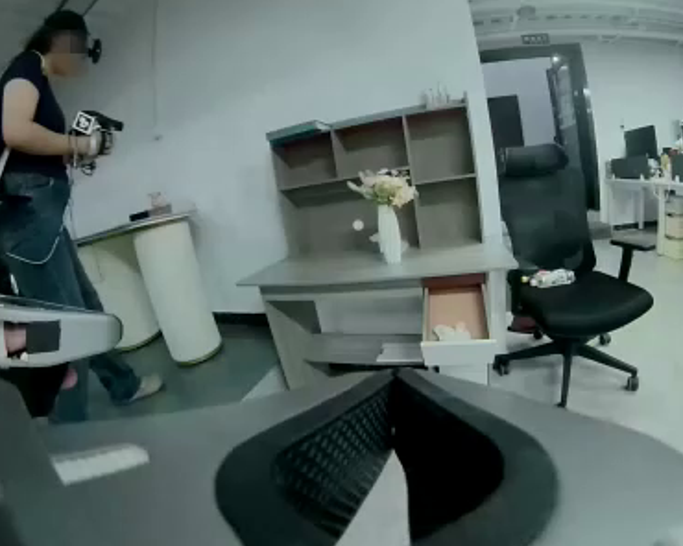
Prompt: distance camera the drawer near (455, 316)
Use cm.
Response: About 82.1 cm.

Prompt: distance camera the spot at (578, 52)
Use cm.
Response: About 192.6 cm.

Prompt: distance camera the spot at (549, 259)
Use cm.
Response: About 114.2 cm.

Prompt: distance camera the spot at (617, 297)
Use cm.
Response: About 76.3 cm.

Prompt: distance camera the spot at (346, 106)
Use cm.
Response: About 110.7 cm.

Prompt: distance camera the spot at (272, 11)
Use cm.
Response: About 108.8 cm.

